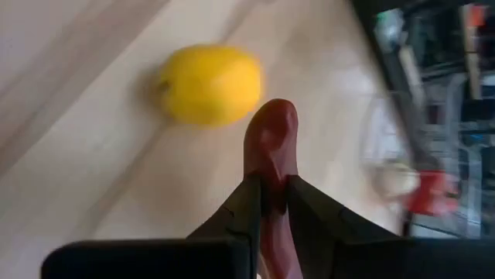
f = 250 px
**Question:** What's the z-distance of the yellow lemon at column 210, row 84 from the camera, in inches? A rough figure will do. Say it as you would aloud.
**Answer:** five inches

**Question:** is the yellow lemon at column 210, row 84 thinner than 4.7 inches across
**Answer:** yes

